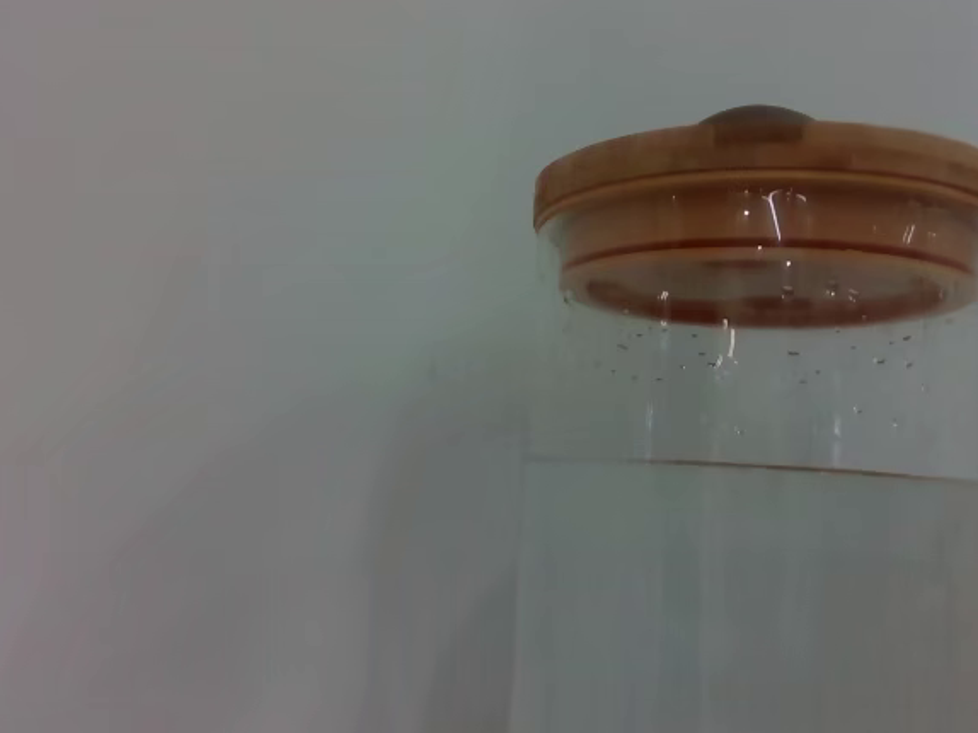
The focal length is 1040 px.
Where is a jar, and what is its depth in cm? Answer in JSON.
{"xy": [764, 534], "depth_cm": 29.2}
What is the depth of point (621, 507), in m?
0.308
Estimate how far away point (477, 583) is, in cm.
43.0
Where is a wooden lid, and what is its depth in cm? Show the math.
Location: (757, 217)
Edge pixels: (775, 108), (775, 324)
Size in the image = 324 - 108 = 216 px
Physical size ≈ 5.9 cm
Depth = focal length * physical size / size in the image = 1040 * 5.9 / 216 = 28.4 cm
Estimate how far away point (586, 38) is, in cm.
46.8
